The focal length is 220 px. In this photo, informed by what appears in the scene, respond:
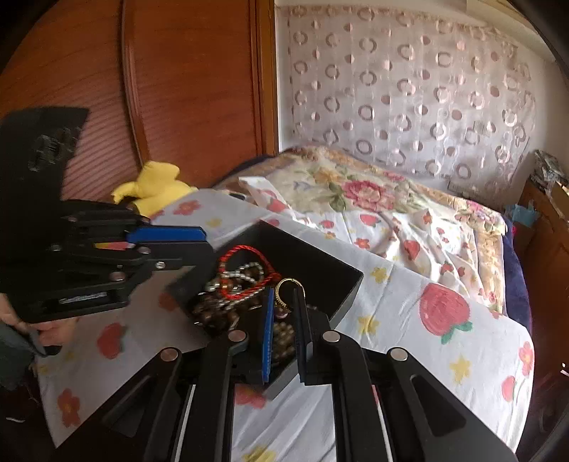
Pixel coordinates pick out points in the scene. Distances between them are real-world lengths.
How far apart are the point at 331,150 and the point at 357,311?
124.2 cm

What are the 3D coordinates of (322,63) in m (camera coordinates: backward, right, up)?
(-1.449, 0.346, 1.557)

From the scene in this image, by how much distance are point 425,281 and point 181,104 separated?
38.88 inches

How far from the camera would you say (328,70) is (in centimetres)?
147.0

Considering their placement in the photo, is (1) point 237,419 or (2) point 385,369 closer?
(2) point 385,369

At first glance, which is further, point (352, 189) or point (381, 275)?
point (352, 189)

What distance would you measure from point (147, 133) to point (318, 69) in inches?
64.57

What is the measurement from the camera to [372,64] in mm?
1245

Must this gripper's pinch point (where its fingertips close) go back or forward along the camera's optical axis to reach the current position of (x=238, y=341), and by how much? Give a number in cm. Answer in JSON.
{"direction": "back", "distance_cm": 5.4}

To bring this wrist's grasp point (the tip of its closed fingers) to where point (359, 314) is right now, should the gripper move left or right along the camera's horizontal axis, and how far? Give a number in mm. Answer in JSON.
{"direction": "right", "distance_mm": 79}

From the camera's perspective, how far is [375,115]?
1.523 m

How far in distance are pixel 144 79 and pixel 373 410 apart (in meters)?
0.961

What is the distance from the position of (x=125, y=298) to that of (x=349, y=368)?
0.108 m

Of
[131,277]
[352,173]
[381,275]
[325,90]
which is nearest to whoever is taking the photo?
[131,277]

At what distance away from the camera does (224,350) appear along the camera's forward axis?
6.9 cm

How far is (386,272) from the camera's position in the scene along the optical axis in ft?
0.823

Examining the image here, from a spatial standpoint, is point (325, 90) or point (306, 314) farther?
point (325, 90)

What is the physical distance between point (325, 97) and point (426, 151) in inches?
39.69

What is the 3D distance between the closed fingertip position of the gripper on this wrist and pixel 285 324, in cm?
6.6

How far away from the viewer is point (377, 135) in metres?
1.621

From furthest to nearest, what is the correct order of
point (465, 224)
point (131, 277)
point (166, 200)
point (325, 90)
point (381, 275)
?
point (325, 90) > point (465, 224) > point (166, 200) > point (381, 275) > point (131, 277)

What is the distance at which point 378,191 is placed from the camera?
3.141ft

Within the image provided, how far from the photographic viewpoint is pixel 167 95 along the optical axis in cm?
63.7

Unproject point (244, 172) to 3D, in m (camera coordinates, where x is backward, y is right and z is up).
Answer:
(-1.018, -0.191, 0.324)

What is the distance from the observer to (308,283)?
221mm

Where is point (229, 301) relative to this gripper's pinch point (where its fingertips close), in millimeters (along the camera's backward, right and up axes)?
(-77, -54, -25)

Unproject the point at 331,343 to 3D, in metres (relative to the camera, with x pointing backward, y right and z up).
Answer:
(-0.074, 0.018, -0.038)
